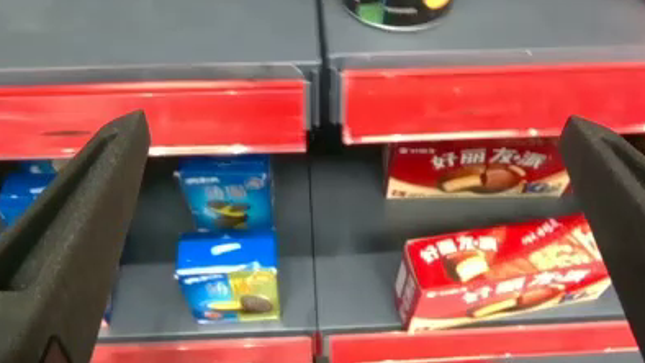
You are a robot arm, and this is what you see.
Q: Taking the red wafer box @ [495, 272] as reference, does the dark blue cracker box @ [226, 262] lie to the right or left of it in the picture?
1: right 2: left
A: 2
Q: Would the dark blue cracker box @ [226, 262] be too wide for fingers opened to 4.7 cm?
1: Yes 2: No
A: 1
